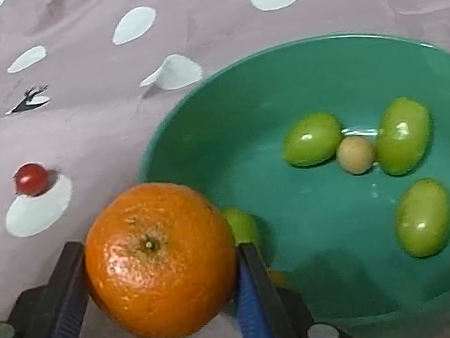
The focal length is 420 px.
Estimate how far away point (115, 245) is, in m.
0.103
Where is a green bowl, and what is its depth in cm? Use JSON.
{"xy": [326, 222], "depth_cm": 24.3}
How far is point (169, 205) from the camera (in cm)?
10.7
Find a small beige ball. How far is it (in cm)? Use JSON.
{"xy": [356, 151], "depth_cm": 24.9}
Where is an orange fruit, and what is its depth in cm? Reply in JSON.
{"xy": [160, 246], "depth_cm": 10.0}
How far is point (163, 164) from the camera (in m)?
0.233
